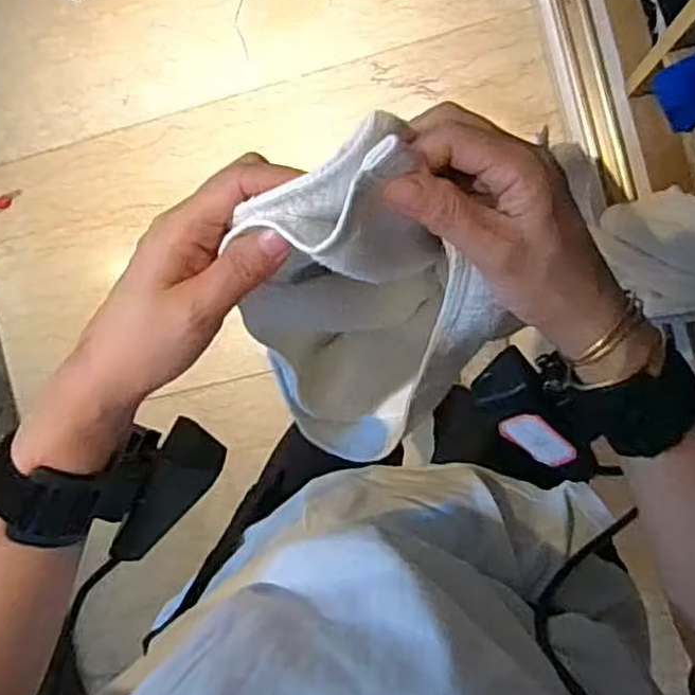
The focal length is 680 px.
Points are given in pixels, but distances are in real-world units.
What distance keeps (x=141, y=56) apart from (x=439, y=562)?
1.34m

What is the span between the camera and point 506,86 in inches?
49.04

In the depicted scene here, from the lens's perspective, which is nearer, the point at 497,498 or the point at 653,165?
the point at 497,498

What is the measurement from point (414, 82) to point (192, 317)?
114.1cm

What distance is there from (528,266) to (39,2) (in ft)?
5.13

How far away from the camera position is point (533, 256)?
0.840 ft

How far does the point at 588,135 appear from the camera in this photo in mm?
1129

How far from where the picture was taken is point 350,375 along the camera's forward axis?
1.735 feet

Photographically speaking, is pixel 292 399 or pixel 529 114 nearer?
pixel 292 399

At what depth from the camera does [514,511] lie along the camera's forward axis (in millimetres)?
457

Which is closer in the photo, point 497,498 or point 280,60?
point 497,498

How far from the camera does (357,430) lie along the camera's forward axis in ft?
1.68

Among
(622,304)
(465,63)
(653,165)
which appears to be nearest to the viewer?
(622,304)

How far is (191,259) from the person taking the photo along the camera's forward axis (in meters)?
0.27

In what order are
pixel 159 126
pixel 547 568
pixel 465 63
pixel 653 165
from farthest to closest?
1. pixel 159 126
2. pixel 465 63
3. pixel 653 165
4. pixel 547 568

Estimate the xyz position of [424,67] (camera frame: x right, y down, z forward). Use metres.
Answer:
(0.151, -0.550, 1.270)

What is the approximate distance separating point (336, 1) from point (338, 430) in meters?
1.09

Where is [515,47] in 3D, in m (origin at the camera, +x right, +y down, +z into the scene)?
(0.321, -0.574, 1.222)

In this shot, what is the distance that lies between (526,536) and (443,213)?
0.26m

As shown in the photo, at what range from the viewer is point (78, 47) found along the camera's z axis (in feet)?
4.73

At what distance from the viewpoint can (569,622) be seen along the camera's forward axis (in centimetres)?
37.7

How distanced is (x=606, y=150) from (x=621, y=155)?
26mm

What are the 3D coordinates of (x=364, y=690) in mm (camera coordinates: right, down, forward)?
(7, 115, 253)
